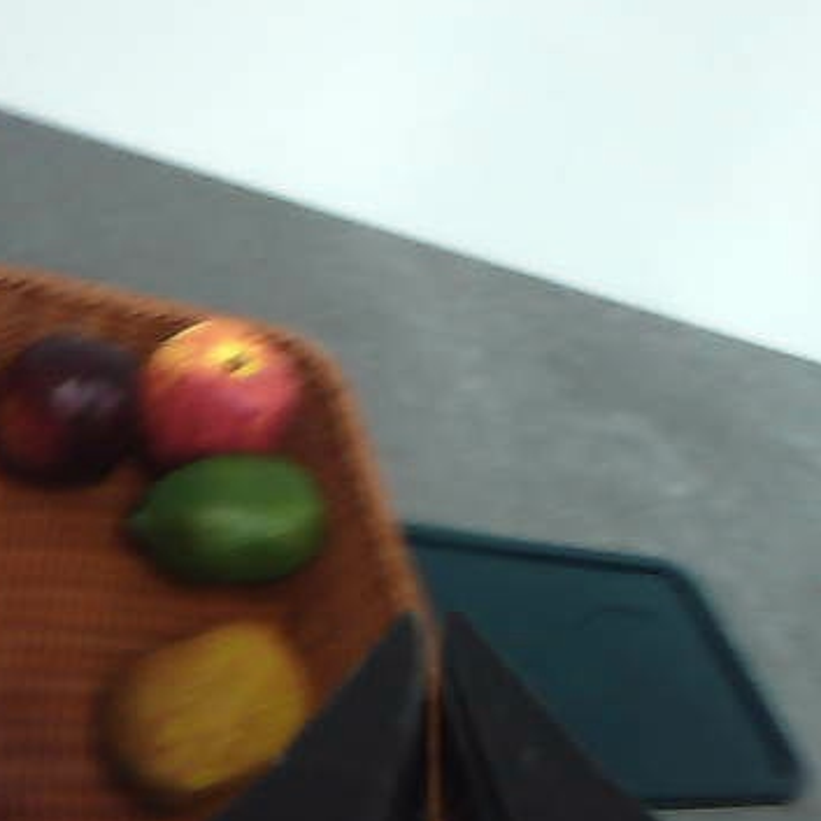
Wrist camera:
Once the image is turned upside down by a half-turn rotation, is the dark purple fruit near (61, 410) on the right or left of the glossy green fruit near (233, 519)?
Right.
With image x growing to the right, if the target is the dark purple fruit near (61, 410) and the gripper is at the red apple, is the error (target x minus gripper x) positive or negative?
Negative.
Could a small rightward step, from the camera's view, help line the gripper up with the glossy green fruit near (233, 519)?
No.
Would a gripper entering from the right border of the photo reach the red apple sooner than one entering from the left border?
No.
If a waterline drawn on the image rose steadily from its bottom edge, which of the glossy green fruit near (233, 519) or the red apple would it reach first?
The glossy green fruit.
